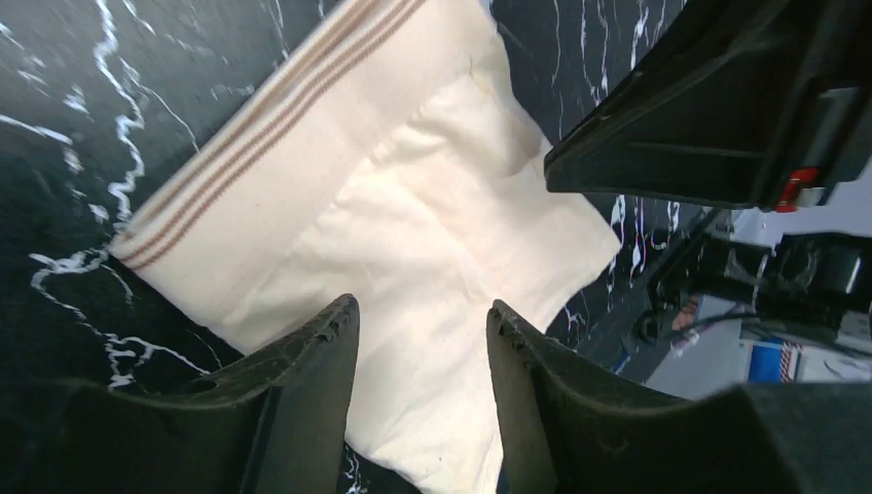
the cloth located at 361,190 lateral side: left
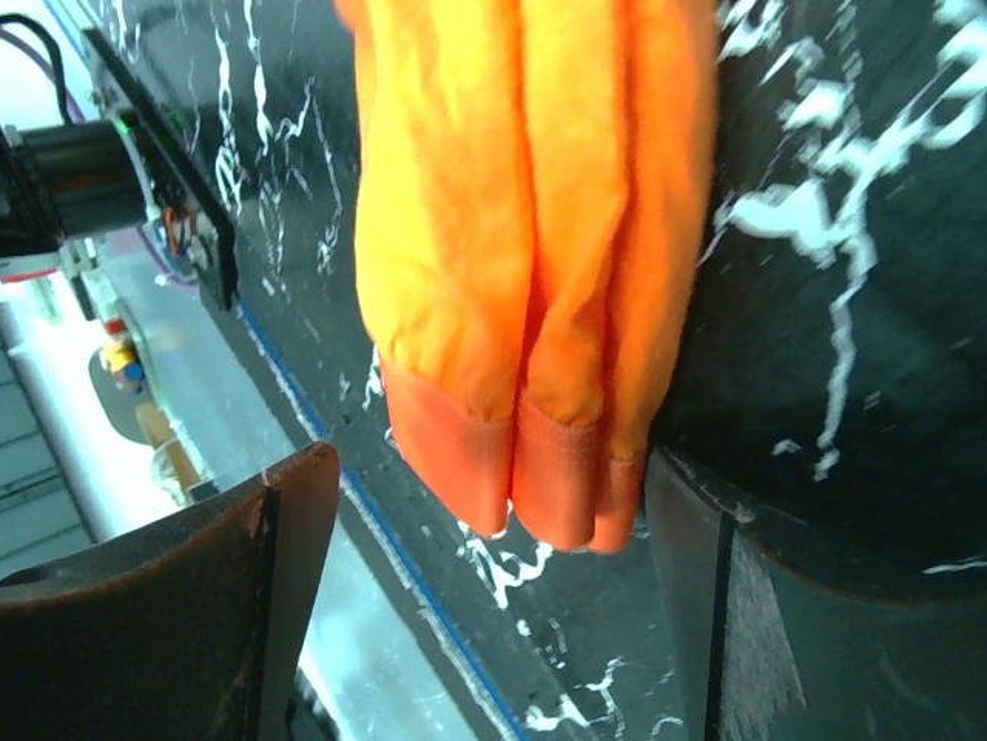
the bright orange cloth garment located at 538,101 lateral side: right
